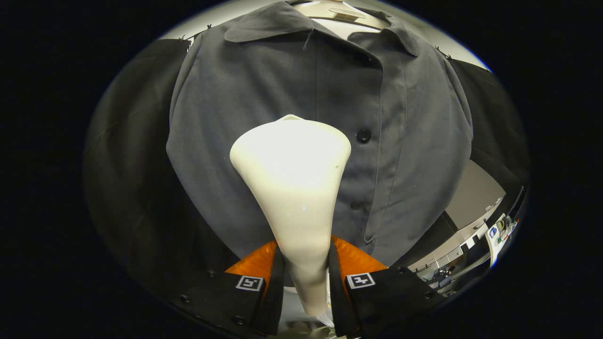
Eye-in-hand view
Camera distance of the spot at pixel (x=229, y=179)? Measure in centimeters. 16.3 centimetres
How far does the spot at pixel (x=186, y=131) lie from the point of view of this shot? Measure in centimeters. 13.1 centimetres
Which one is more in the foreground, the grey shirt at (x=264, y=84) or the spot at pixel (x=279, y=268)? the spot at pixel (x=279, y=268)
Which of the two, the spot at pixel (x=406, y=85) or the spot at pixel (x=429, y=228), is further from the camera? the spot at pixel (x=429, y=228)
Camera-to-spot at pixel (x=350, y=125) range? Measure in centimeters. 14.6 centimetres
